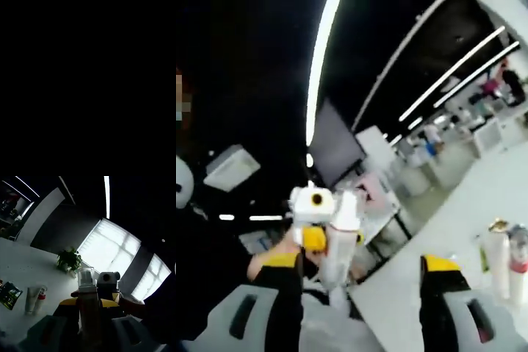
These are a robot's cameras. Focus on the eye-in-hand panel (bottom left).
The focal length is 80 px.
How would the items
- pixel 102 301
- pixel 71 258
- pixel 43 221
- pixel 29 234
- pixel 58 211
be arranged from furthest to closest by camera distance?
pixel 58 211, pixel 43 221, pixel 29 234, pixel 71 258, pixel 102 301

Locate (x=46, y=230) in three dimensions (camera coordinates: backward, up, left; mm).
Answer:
(-2848, 1477, 1817)

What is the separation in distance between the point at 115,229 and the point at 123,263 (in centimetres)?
129.0

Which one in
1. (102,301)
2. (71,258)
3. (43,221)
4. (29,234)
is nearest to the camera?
(102,301)

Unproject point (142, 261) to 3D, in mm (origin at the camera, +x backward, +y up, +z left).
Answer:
(-2168, 69, -1854)

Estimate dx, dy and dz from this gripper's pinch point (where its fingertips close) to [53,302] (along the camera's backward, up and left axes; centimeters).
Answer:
(-29.5, -19.8, 22.6)

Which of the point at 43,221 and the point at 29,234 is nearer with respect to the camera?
the point at 29,234

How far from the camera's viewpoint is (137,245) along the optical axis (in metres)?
2.28

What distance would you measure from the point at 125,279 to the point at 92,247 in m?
1.53

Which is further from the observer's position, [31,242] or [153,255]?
[31,242]

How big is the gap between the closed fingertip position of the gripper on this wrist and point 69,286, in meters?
0.71

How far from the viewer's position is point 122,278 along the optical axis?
2.28 m

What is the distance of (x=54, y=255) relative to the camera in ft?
4.89

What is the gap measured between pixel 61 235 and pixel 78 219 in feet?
2.96

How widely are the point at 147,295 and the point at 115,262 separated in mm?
1773

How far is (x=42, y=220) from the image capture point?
2.16m

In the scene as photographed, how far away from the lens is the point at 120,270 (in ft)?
7.75

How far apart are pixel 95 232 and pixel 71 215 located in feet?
4.44

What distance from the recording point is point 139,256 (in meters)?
2.21

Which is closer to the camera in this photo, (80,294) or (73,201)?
(80,294)

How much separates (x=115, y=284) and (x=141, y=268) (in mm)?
2564

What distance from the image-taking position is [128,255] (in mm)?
2337

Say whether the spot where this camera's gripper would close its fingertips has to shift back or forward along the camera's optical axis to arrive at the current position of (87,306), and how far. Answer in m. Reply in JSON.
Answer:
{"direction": "back", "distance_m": 0.028}

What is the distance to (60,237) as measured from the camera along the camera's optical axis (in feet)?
8.93

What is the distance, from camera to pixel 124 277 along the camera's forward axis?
89.19 inches

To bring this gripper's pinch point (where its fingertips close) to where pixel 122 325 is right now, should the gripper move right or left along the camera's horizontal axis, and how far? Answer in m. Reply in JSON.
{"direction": "right", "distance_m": 0.028}

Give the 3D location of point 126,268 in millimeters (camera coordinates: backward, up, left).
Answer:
(-2292, -162, -1270)
